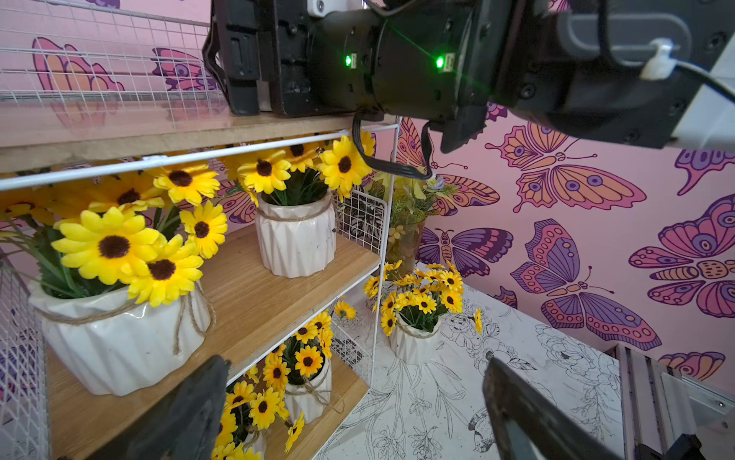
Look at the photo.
From the jaws, how far left or right is the white ribbed sunflower pot at 297,230? -> 0.059 m to the left, roughly.
What's the forward offset of the white ribbed sunflower pot at 297,230 from the fingertips along the tool axis? -> 0.168 m.
